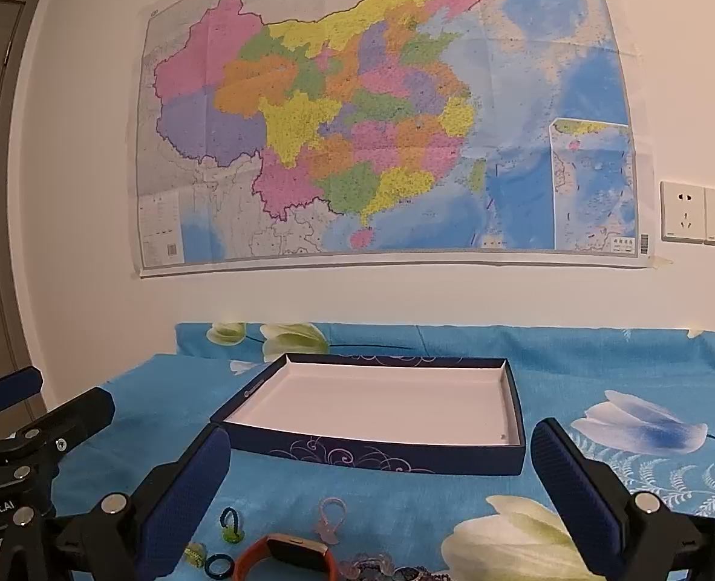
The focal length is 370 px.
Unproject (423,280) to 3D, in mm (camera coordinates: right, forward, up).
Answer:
(94, 531, 15)

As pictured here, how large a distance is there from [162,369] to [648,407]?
2.261ft

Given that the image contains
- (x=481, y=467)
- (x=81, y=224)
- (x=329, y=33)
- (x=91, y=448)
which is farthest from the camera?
(x=81, y=224)

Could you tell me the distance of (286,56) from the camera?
0.52 metres

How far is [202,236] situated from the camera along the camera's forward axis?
636mm

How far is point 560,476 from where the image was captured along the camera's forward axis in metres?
0.08

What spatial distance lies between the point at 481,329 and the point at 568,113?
1.119 ft

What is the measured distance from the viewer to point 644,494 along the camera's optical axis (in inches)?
2.12

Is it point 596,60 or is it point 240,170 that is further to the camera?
point 240,170

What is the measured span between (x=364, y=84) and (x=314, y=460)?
0.50 m

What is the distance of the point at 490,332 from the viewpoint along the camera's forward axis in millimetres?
498

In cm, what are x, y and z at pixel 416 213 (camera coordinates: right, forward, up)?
(8.2, 51.4, 10.9)

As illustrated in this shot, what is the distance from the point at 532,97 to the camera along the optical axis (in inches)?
16.89

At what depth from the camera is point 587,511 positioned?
0.06m

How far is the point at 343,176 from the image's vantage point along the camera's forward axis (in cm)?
53.4

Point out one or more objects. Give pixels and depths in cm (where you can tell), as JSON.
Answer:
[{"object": "orange rubbery watch", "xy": [286, 576], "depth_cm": 18.3}, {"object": "bench", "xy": [679, 389], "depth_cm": 32.7}, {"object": "dark blue ring", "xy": [219, 565]}, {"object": "shallow rectangular box", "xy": [377, 458], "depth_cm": 28.8}, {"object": "large creased paper map", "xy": [377, 104], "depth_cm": 49.5}, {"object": "small green-beaded ring", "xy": [231, 528]}]

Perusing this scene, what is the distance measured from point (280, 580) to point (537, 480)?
8.31 inches

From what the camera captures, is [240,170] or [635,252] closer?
[635,252]
